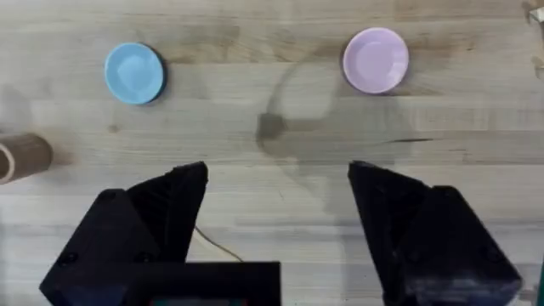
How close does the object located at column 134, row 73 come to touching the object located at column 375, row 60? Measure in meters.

0.23 m

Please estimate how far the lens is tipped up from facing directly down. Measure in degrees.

12 deg

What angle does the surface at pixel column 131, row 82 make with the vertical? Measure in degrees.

87 deg

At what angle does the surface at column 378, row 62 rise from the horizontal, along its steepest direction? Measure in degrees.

2 deg

